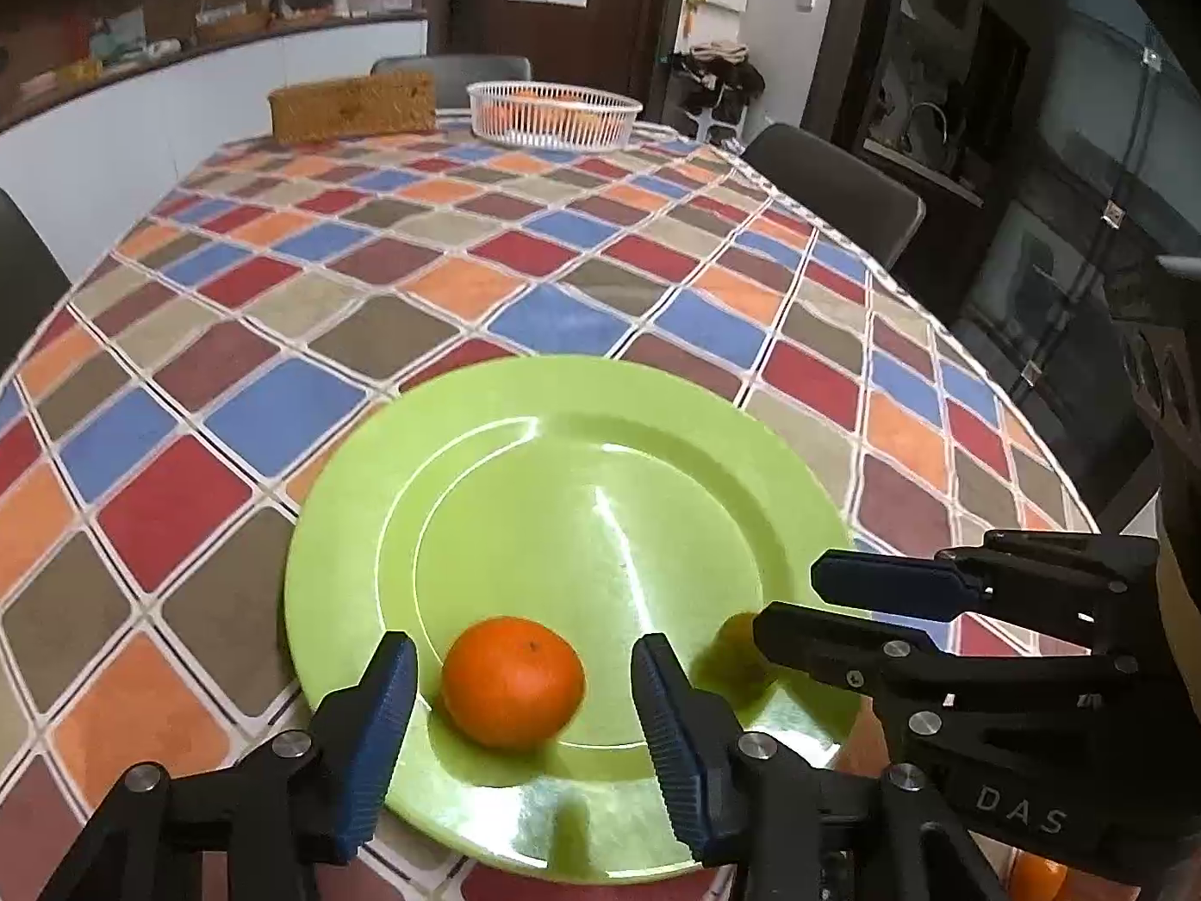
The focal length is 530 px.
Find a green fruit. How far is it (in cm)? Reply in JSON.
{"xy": [737, 649], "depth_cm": 17.6}
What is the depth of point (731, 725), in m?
0.084
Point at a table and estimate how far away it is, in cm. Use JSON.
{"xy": [444, 270], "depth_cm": 33.9}
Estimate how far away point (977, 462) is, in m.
0.276
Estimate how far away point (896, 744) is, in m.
0.074
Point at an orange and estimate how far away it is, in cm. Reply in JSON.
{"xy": [513, 681], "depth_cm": 13.3}
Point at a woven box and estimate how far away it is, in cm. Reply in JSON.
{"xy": [354, 104], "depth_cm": 57.9}
